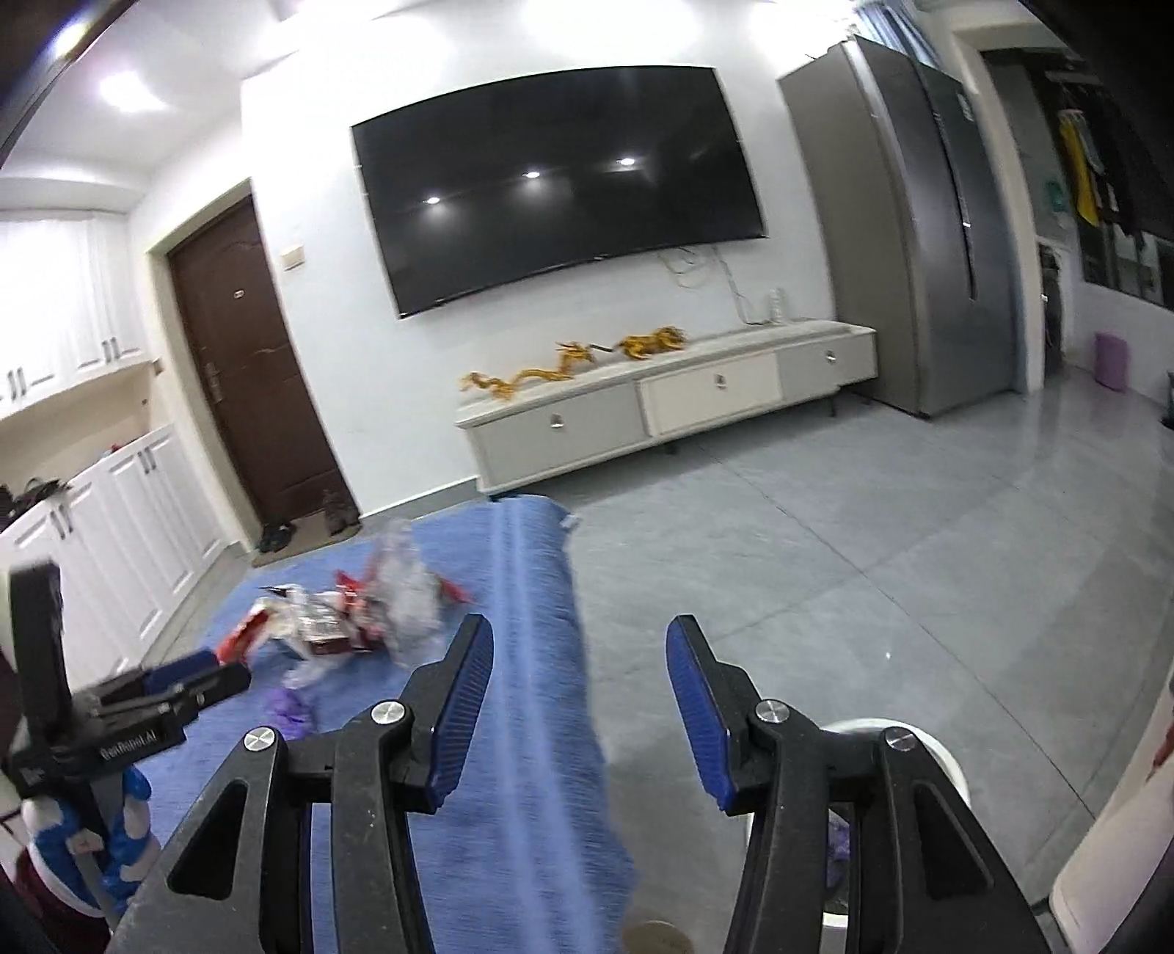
Input: Is the low media console narrow enough to fit between gripper fingers that open to 10 centimeters?
Output: no
Input: The location of the blue cloth near 523,866: how do I move the large dark television near 507,180 there, using the camera's left/right, up/down and forward/back?
Output: right: 23.4 centimeters; down: 142.7 centimeters; back: 111.9 centimeters
Input: Look at the blue cloth near 523,866. Is the low media console farther from the camera than that, or closer?
Output: farther
